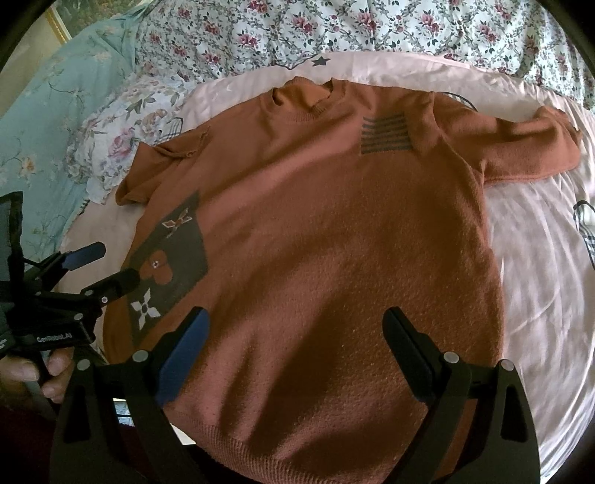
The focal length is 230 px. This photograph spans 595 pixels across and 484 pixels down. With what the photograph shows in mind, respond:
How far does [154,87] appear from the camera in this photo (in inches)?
16.43

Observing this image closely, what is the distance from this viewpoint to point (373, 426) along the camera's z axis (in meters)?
0.118

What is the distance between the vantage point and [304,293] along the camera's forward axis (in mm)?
170

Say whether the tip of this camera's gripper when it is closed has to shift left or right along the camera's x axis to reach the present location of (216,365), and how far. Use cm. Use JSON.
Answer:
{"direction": "left", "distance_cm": 6.1}

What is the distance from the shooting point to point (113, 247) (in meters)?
0.251

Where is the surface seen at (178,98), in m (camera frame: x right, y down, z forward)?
(-0.260, -0.331, 0.379)

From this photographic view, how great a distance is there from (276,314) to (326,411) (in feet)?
0.268

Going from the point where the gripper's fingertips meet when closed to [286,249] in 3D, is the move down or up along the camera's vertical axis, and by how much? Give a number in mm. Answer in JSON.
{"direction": "up", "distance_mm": 35}

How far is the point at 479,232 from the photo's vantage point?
15.3 centimetres

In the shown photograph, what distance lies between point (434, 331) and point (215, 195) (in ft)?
0.753

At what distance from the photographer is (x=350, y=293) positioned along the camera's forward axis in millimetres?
166

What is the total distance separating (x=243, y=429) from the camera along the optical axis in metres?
0.131

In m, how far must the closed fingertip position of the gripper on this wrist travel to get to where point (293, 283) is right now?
0.044

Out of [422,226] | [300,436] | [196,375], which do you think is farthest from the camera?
[422,226]

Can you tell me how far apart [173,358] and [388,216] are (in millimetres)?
187

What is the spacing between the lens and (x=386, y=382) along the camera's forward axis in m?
0.130

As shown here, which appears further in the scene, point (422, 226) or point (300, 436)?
point (422, 226)

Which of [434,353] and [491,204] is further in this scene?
[491,204]

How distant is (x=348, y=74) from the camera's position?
323 mm

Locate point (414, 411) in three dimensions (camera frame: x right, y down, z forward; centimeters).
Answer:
(8.3, 11.4, 11.4)

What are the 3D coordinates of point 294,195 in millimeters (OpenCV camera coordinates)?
(-1, -50, 214)

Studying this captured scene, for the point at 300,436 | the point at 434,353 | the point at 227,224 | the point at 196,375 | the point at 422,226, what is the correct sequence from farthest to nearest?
the point at 227,224 → the point at 422,226 → the point at 196,375 → the point at 300,436 → the point at 434,353

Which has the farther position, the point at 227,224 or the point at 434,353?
the point at 227,224

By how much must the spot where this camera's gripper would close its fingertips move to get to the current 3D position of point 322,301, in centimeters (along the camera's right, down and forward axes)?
(1.9, 0.3, 4.0)

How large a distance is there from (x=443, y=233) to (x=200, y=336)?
19.3 centimetres

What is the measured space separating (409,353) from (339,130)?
0.793 ft

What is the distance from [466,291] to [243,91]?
44.0cm
